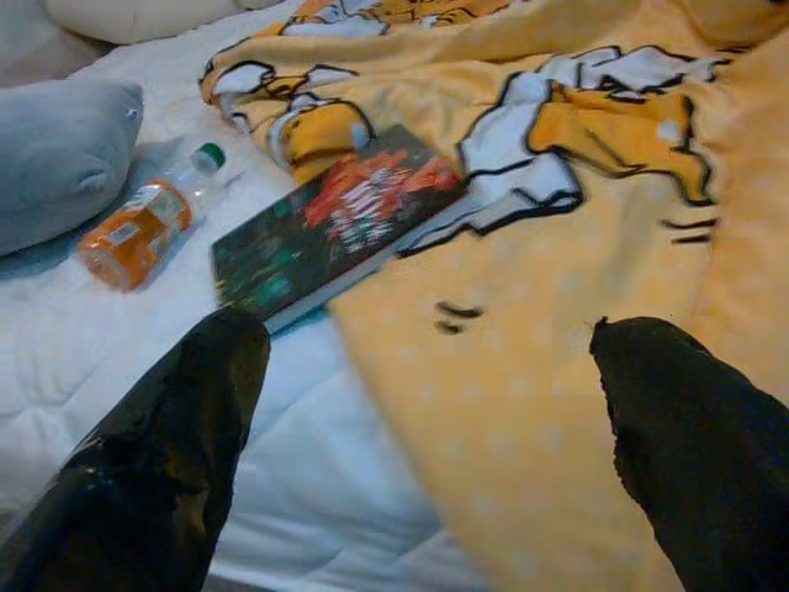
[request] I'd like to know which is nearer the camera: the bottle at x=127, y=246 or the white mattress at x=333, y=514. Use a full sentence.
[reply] Out of the bottle at x=127, y=246 and the white mattress at x=333, y=514, closest to the camera is the white mattress.
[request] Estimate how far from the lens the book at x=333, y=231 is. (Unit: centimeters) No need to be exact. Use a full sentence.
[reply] The book at x=333, y=231 has a depth from the camera of 36 centimeters.
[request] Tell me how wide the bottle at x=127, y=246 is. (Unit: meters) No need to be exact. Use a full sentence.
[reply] The width of the bottle at x=127, y=246 is 0.05 meters.
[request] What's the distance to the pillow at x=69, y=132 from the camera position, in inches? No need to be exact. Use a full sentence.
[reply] Measured from the camera, the pillow at x=69, y=132 is 18 inches away.
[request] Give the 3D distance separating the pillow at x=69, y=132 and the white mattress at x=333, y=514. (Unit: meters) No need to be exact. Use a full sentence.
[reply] Measured point to point, the pillow at x=69, y=132 and the white mattress at x=333, y=514 are 0.42 meters apart.
